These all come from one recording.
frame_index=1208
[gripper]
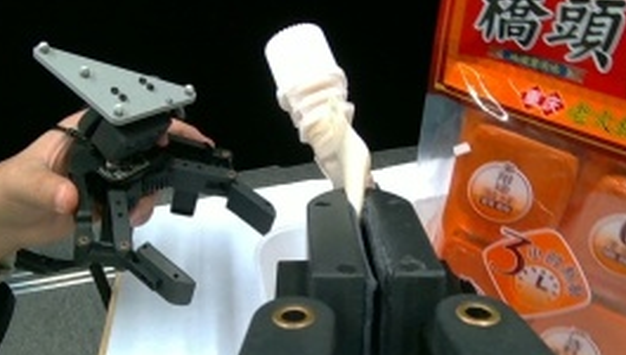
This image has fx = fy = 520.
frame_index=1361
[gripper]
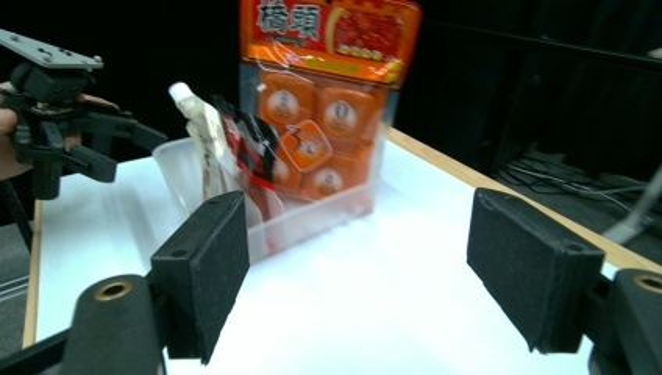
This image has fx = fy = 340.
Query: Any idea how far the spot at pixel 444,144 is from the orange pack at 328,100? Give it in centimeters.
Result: roughly 156.0 cm
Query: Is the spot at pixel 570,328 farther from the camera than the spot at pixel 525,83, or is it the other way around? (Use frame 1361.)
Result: the spot at pixel 525,83
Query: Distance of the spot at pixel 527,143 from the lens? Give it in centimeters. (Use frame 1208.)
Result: roughly 26.8 cm
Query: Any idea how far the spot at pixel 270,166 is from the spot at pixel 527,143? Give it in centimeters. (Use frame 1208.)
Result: roughly 113.0 cm
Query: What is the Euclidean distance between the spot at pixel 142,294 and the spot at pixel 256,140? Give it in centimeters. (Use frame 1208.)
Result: roughly 89.2 cm
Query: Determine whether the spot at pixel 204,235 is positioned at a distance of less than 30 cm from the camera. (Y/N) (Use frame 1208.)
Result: N
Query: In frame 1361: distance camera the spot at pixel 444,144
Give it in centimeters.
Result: roughly 181.0 cm
